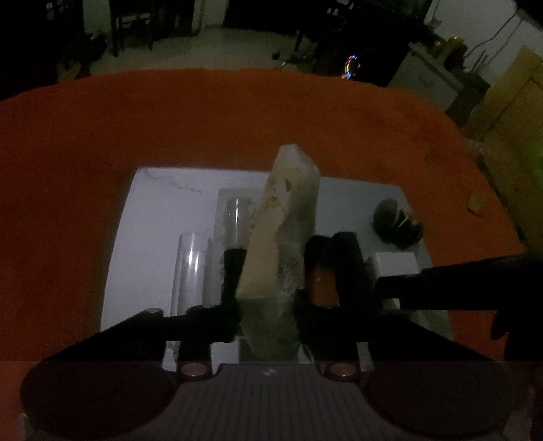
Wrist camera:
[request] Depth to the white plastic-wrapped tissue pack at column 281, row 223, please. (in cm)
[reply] 13.9 cm
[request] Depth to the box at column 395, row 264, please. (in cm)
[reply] 22.4 cm
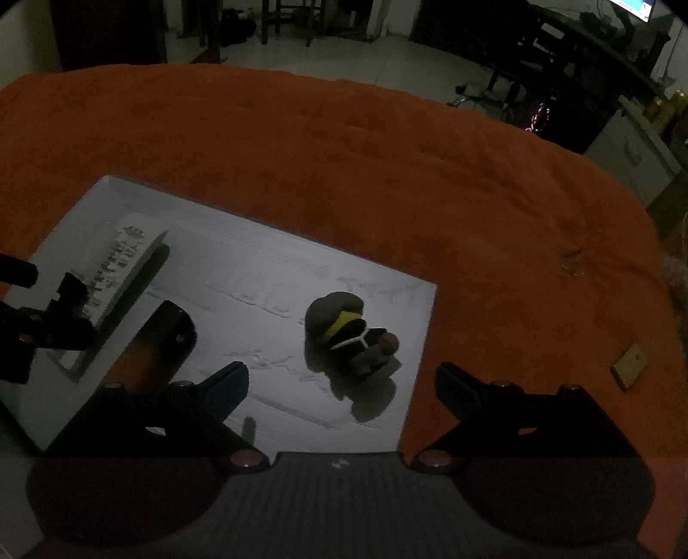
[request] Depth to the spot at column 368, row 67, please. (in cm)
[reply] 153.0 cm
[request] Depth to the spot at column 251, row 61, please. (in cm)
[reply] 146.4 cm
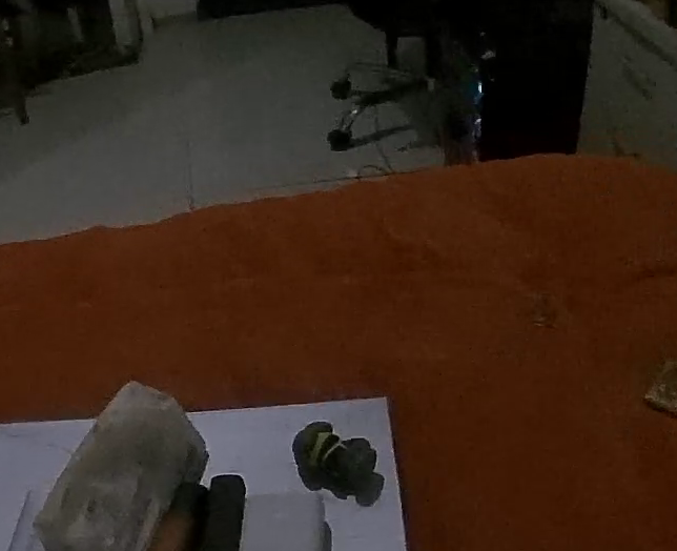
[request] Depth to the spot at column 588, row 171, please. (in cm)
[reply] 102.8 cm
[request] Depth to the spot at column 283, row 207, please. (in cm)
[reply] 98.4 cm
